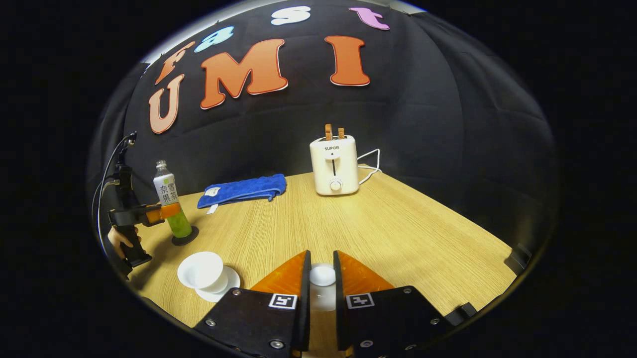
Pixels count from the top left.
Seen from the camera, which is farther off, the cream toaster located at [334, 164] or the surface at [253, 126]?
The farther one is the surface at [253, 126].
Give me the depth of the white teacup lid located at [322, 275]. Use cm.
It's about 11.4 centimeters away.
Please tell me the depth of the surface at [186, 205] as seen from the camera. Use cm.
It's about 50.8 centimeters away.
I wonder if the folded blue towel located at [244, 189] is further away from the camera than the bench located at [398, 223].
yes
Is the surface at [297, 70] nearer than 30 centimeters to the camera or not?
no
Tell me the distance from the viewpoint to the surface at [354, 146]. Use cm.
It's 40.9 centimeters away.
